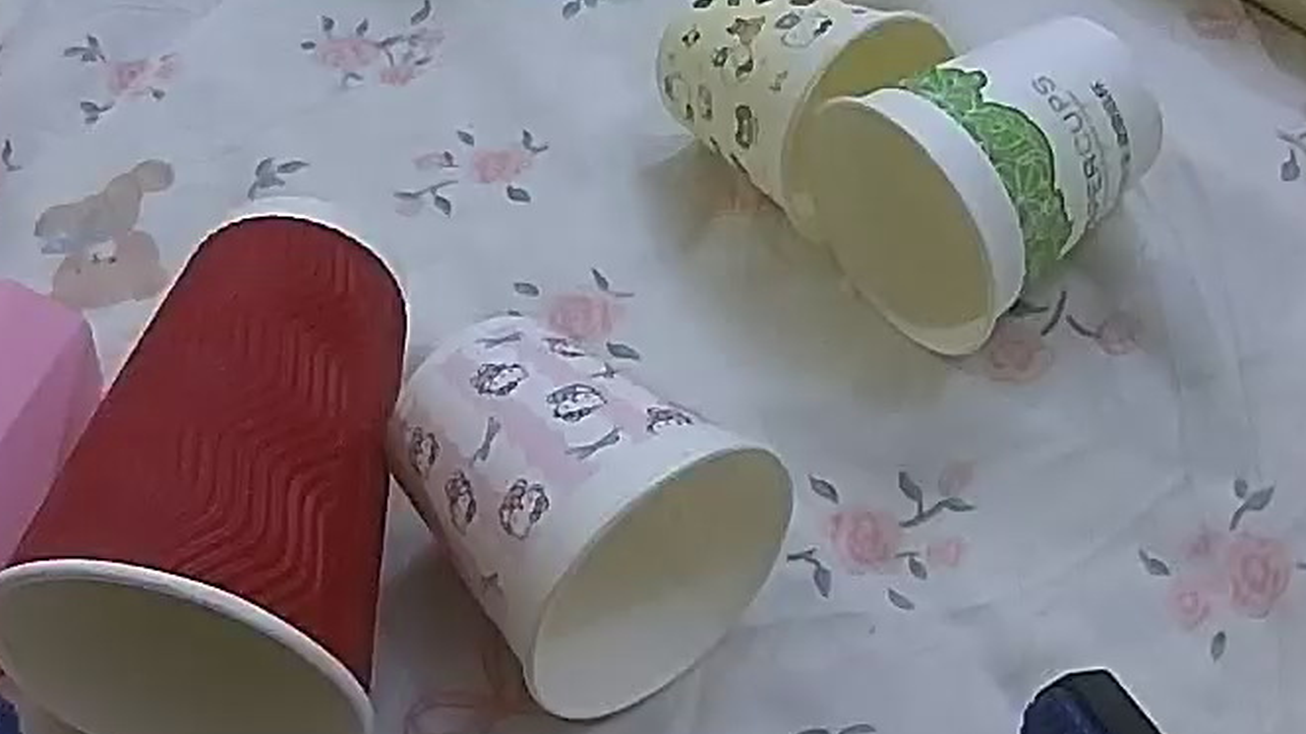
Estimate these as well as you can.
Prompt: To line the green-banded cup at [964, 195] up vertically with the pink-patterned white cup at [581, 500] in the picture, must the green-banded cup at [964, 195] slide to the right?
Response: No.

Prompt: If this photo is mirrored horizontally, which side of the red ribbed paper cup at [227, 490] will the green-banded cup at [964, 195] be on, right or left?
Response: Left.

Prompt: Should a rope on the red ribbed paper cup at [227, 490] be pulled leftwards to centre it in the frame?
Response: No.

